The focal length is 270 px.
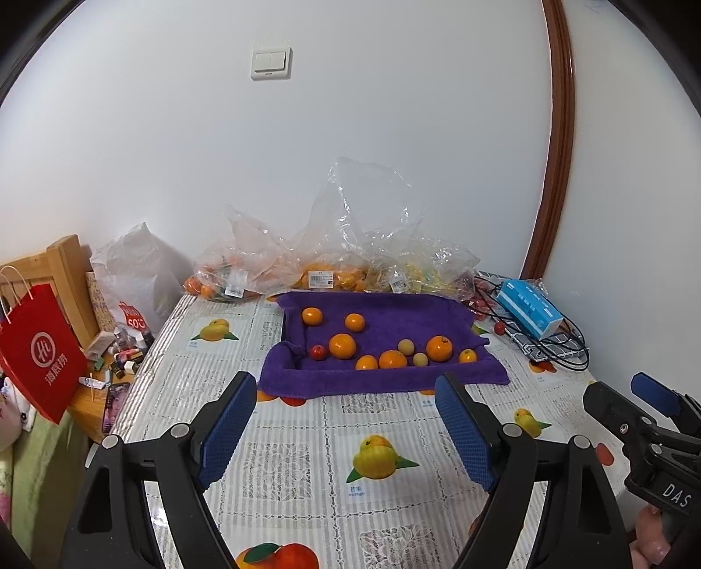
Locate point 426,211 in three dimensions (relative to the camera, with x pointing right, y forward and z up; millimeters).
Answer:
(206, 635, 235)

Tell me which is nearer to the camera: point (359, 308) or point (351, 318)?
point (351, 318)

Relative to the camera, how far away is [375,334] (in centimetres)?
47.5

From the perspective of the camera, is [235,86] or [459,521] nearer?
[459,521]

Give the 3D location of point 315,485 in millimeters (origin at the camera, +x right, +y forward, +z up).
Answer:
(-33, 243, -196)

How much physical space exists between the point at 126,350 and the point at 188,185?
1.557ft

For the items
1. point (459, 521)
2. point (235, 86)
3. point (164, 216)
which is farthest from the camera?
point (164, 216)

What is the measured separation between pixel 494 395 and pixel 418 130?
57.9cm

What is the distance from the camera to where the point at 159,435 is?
0.255 meters

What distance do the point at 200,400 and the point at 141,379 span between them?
0.120m

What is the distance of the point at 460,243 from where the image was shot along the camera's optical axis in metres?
0.688

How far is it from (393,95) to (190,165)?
0.502 metres

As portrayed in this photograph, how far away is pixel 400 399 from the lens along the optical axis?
362 millimetres

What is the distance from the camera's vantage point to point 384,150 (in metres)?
0.544

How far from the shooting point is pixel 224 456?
2.91 inches

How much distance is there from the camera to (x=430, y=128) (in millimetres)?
517

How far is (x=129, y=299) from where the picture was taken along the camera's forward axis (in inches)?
19.05
